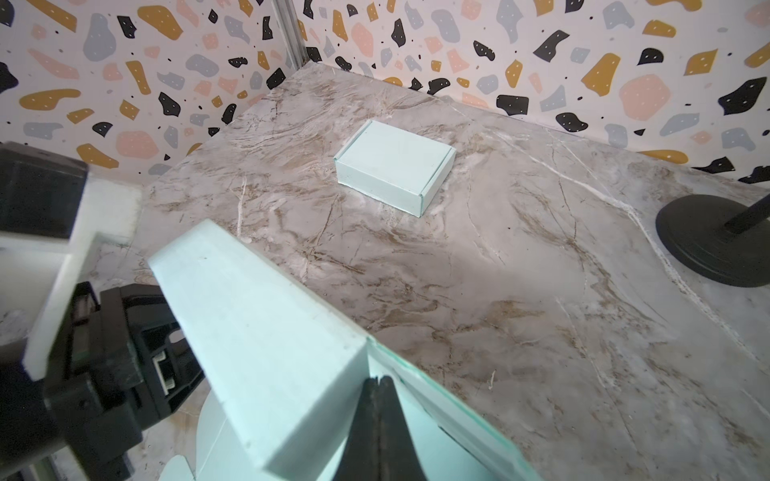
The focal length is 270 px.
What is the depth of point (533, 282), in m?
0.32
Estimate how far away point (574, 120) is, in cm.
45.7
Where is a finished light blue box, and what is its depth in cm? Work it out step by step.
Pixel: (391, 164)
Endpoints: (345, 143), (440, 184)
Apparent span = sqrt((440 - 345)**2 + (184 - 143)**2) = 103 px
Physical span ~ 16.1 cm
Depth = focal length * physical span / apparent span = 270 * 16.1 / 103 = 42.2 cm
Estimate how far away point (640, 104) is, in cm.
39.4
